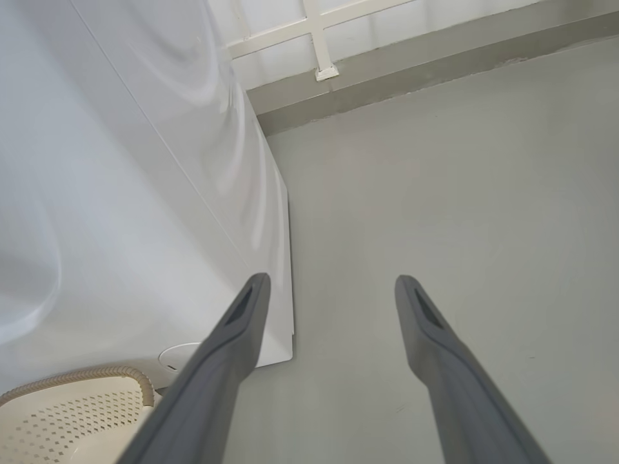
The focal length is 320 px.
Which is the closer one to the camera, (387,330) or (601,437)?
(601,437)

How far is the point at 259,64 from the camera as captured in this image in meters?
0.919

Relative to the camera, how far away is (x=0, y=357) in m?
0.362

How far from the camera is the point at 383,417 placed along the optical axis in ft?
1.178

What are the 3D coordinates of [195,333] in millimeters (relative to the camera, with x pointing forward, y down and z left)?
(354, 113, 126)

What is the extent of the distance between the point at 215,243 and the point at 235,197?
3.86 inches

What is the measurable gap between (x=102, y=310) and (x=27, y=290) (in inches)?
2.99

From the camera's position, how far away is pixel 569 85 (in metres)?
0.705

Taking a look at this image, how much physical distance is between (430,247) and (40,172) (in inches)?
18.97

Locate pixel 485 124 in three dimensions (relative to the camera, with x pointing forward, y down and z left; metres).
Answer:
(0.700, -0.247, -0.404)

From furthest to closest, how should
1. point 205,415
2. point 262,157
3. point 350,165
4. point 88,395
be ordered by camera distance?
point 350,165
point 262,157
point 88,395
point 205,415

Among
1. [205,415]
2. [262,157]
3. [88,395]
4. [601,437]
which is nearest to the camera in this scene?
[205,415]

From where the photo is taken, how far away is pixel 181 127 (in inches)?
11.34

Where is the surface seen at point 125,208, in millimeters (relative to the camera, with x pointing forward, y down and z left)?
(235, -17, 134)

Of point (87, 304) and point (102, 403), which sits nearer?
point (87, 304)

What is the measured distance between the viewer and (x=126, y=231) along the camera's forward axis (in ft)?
0.818

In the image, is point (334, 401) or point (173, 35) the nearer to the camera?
point (173, 35)

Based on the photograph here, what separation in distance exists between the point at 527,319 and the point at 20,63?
0.520 meters

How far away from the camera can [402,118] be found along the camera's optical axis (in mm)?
829

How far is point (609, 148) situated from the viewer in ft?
1.740

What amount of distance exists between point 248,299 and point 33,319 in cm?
36.0

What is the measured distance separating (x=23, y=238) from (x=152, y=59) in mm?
186

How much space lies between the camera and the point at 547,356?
0.345 m
